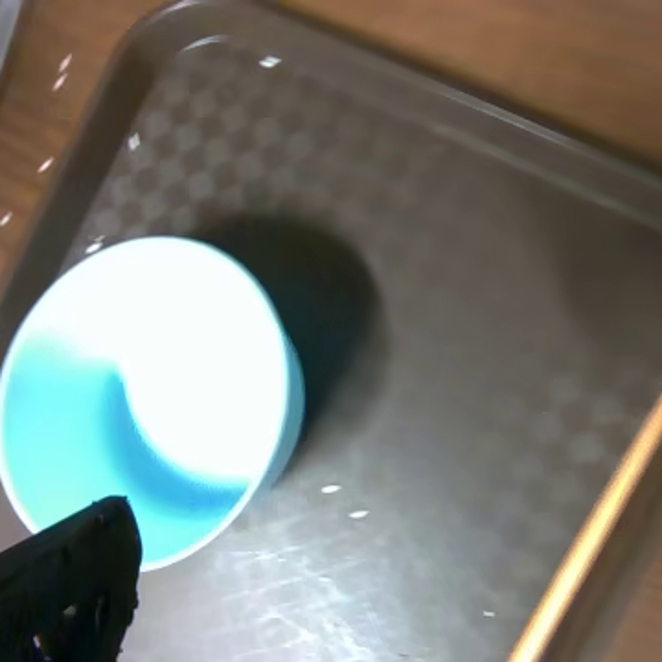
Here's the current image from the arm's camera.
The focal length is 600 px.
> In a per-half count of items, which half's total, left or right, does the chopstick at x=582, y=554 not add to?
Left
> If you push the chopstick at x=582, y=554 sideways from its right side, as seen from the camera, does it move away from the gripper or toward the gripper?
Toward the gripper
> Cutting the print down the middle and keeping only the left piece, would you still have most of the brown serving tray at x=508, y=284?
No
